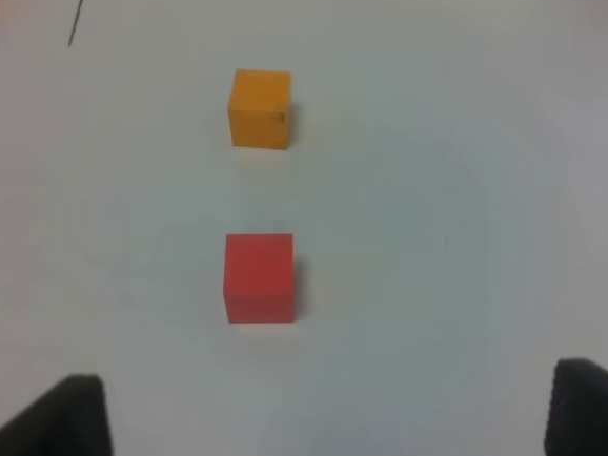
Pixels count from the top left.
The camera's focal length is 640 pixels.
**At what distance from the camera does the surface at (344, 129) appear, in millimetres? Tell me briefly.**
In this image, the depth of the surface at (344, 129) is roughly 493 millimetres.

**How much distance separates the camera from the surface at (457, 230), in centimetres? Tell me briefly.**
The surface at (457, 230) appears at a camera distance of 43.7 centimetres.

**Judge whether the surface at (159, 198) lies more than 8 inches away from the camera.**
yes

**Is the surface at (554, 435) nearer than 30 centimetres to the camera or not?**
yes

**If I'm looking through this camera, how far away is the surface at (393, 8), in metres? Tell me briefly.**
From the viewpoint of this photo, the surface at (393, 8) is 0.583 metres away.

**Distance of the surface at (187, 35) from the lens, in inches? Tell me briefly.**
The surface at (187, 35) sits 21.9 inches from the camera.

